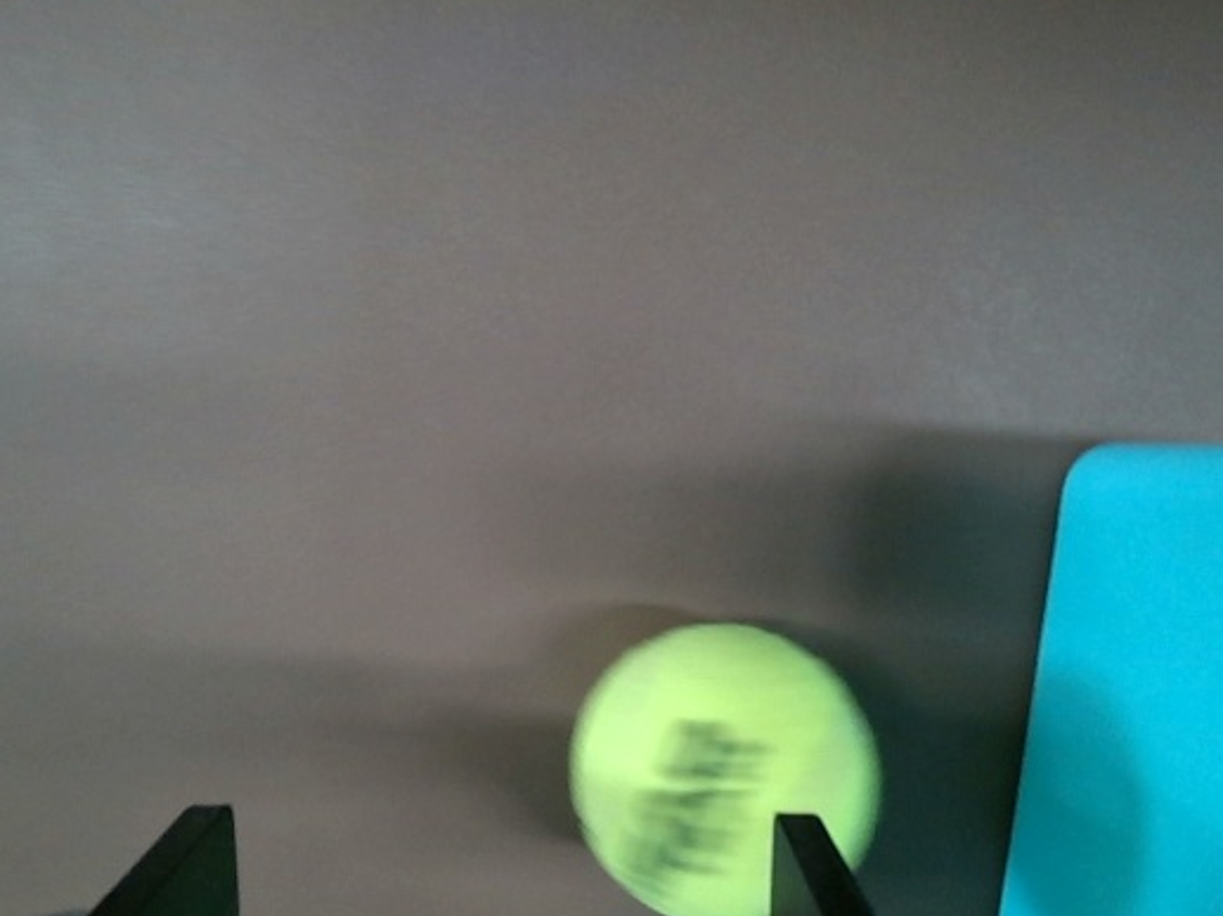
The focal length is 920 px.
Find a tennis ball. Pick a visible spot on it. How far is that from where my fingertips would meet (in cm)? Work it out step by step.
Where the fingertips would meet: at (511, 834), depth: about 16.4 cm
Tennis ball: at (720, 727), depth: about 20.5 cm
Ahead = object depth - fingertip depth = 20.5 - 16.4 = 4.1 cm
Right of the fingertips: about 4.4 cm
Down from the fingertips: about -0.9 cm
Total distance = sqrt(ahead^2 + right^2 + down^2) = sqrt(4.1^2 + 4.4^2 + (-0.9)^2) = 6.1 cm
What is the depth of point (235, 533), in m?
0.236
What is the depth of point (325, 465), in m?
0.236
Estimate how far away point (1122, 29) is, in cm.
23.0
